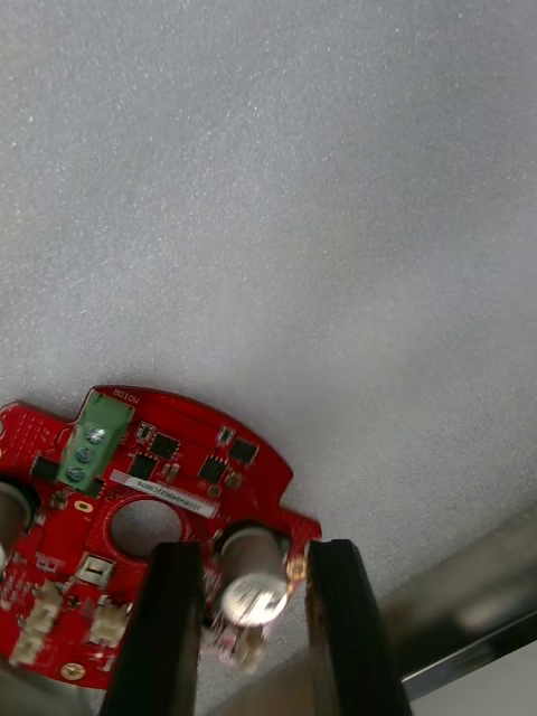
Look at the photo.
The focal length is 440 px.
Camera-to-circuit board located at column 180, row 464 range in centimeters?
About 10.7cm
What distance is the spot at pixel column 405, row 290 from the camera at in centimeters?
About 9.9cm
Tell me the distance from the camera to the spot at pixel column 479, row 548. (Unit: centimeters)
About 12.6cm
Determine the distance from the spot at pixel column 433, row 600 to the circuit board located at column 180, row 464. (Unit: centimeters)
About 8.3cm
